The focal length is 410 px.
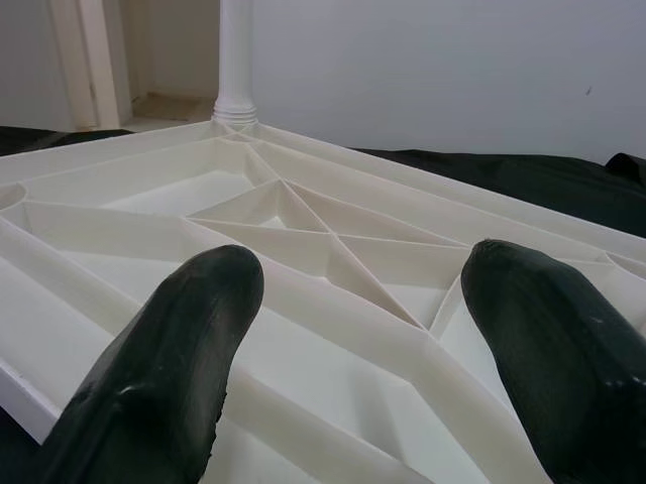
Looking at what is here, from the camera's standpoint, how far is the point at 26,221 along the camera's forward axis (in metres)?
0.21

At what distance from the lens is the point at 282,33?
47.7 cm

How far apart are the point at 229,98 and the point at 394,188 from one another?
185 mm

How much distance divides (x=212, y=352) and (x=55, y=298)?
0.466ft

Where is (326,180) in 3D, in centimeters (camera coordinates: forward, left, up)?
(32.0, 0.0, 4.5)

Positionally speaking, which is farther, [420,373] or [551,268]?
[420,373]

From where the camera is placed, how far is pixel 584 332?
2.39 inches

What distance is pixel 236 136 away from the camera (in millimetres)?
358

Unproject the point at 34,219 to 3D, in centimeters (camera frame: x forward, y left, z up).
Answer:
(21.0, 15.1, 1.0)

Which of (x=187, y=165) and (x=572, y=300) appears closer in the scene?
(x=572, y=300)

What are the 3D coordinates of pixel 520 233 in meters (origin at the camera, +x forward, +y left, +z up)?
(0.253, -0.121, 0.003)

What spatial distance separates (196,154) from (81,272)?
18.4 cm

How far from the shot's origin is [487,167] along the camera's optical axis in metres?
0.46

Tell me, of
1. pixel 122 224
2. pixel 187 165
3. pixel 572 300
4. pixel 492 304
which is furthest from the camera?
pixel 187 165

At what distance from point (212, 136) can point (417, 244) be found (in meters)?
0.23

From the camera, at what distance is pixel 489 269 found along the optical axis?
0.288ft

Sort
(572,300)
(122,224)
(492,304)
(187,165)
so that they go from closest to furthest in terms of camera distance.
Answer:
(572,300) → (492,304) → (122,224) → (187,165)

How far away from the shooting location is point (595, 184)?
0.49 m

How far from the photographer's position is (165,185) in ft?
1.02

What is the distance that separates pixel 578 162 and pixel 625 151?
0.12 metres

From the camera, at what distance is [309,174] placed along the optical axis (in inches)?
12.87

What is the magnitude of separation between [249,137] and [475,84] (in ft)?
1.08

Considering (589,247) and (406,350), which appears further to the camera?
(589,247)
